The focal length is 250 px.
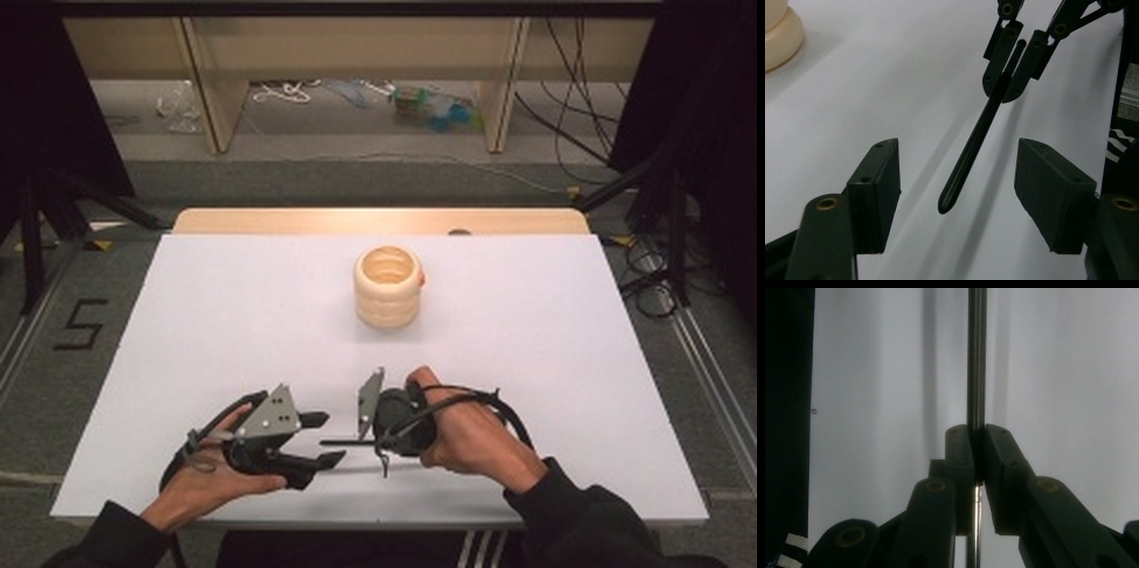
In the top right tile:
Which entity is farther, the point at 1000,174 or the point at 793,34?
the point at 793,34

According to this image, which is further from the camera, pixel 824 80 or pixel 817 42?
pixel 817 42

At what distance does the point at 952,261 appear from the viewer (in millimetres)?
139

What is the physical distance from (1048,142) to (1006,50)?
0.284 feet

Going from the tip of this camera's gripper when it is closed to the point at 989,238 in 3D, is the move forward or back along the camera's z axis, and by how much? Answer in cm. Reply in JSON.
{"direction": "forward", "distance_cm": 3.5}

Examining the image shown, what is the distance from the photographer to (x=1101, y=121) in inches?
8.10

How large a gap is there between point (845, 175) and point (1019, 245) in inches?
4.67

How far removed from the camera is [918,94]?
0.22m

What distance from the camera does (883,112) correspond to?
0.666ft

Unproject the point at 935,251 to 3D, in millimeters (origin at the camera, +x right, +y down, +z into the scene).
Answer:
(-10, 63, 142)

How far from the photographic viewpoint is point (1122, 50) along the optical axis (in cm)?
26.1

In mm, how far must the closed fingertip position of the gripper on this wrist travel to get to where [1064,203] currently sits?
50

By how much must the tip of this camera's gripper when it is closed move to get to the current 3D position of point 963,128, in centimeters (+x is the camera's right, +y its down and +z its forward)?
(0.4, -1.5, 8.3)

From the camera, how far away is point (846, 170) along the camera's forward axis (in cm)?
17.0

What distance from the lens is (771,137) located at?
0.604 ft

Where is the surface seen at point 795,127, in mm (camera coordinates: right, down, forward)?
(-122, -10, 190)

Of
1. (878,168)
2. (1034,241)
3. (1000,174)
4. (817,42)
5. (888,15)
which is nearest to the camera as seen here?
(878,168)

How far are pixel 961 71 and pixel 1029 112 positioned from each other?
73 mm

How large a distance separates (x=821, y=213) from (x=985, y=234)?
0.354 feet

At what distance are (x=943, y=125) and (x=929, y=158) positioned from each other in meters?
0.03

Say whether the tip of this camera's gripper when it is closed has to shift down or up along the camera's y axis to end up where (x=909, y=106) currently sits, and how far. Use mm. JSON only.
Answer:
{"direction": "up", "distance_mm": 34}

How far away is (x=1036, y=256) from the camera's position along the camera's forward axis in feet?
0.47

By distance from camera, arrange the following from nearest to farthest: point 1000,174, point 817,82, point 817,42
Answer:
point 1000,174 < point 817,82 < point 817,42

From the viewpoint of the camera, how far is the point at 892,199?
0.288 feet

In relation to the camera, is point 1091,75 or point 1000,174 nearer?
point 1000,174

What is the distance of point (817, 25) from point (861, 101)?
143 mm

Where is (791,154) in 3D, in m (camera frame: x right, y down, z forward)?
(-0.116, 0.011, 0.175)
